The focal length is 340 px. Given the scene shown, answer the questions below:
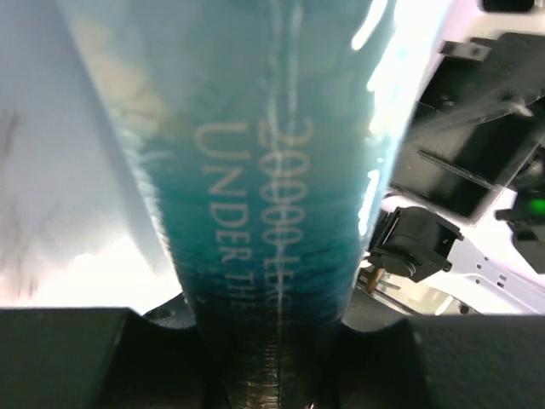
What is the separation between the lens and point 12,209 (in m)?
0.103

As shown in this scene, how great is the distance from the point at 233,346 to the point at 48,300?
103 mm

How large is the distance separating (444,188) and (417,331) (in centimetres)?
16.5

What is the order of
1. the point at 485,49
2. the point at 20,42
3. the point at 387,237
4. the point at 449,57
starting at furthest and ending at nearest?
the point at 387,237 → the point at 449,57 → the point at 485,49 → the point at 20,42

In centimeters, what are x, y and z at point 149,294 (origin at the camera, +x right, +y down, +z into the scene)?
(-7.3, 5.0, 18.9)

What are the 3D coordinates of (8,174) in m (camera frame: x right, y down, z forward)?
(-0.080, -0.009, 0.098)

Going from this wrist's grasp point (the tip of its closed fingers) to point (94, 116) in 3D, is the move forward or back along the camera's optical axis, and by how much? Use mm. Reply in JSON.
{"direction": "back", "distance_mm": 37}

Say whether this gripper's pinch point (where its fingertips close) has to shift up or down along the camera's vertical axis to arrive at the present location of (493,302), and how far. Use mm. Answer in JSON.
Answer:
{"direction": "down", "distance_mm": 95}

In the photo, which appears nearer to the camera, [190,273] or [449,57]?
[190,273]

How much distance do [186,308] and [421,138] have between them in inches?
5.38

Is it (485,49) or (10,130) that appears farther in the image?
(485,49)

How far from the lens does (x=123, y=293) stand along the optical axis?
0.551 ft

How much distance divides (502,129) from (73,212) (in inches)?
7.85

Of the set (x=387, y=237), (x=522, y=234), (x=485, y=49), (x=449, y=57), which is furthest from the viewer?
(x=387, y=237)

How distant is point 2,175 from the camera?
96 millimetres

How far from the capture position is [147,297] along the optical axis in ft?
0.617

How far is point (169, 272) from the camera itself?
0.195 meters

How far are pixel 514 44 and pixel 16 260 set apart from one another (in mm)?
252

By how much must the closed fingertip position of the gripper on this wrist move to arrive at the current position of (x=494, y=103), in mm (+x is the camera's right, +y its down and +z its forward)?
(104, -67, 7)

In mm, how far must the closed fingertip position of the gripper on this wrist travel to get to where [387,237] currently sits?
301

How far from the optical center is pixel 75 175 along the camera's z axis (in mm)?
116

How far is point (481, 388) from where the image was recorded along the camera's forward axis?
1.16 inches

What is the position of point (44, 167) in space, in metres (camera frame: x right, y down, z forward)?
(-0.075, -0.012, 0.106)

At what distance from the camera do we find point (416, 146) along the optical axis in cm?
16.3

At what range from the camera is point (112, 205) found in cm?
13.7

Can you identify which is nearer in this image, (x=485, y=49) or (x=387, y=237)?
(x=485, y=49)
